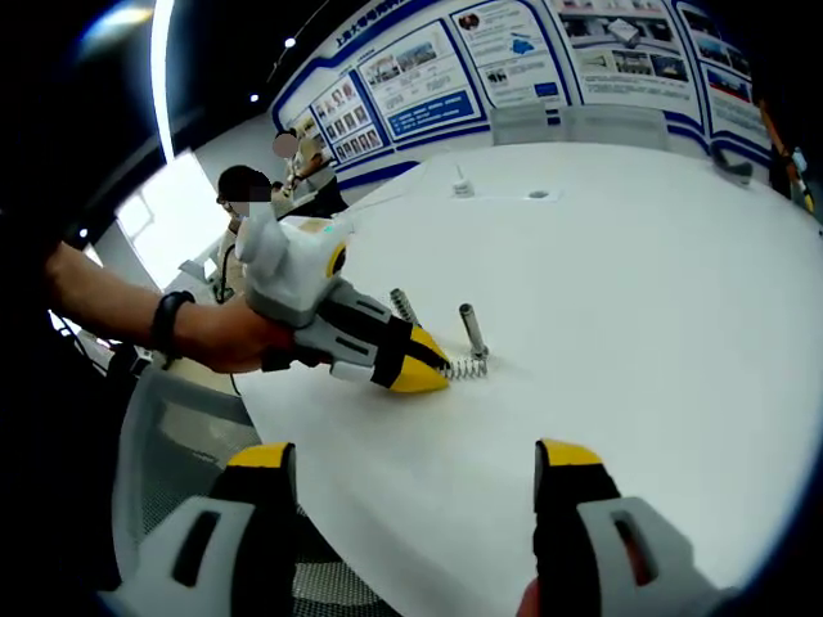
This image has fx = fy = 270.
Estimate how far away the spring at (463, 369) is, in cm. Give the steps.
Physical span ≈ 4.1 cm
Edges: (441, 369), (486, 369)
Span in the image = 486 − 441 = 45 px
Depth = focal length × physical span / span in the image = 270 × 4.1 / 45 = 24.6 cm
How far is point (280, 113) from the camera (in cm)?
305.8
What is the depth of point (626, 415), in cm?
14.6
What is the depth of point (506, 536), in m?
0.126
